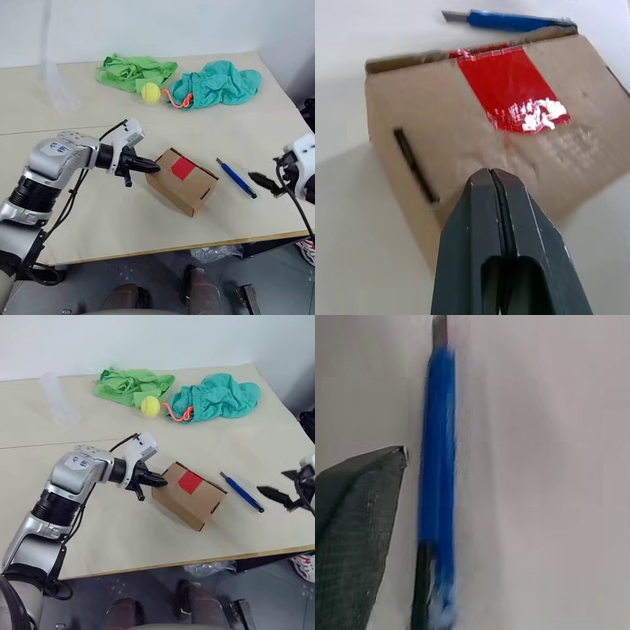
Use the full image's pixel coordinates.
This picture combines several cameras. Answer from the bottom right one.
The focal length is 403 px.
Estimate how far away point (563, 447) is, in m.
0.179
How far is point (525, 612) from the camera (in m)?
0.150
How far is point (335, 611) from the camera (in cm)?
6.4
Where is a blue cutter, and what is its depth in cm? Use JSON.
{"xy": [438, 488], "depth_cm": 16.4}
